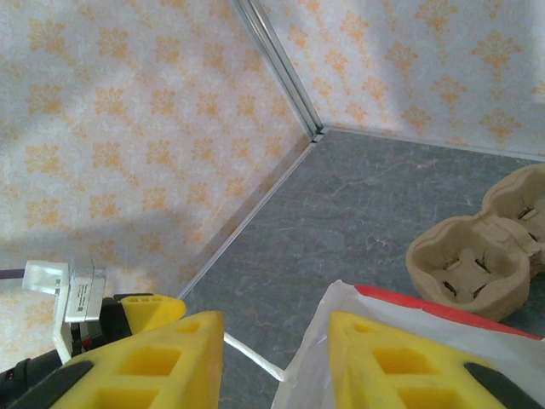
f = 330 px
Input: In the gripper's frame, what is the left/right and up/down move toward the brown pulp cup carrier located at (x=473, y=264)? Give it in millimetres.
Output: Right by 235mm / down by 166mm
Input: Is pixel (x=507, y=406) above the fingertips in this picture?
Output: No
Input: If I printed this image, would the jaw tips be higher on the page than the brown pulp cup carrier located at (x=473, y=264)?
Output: No
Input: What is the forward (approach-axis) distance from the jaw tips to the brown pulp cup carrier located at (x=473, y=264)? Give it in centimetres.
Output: 25.2cm
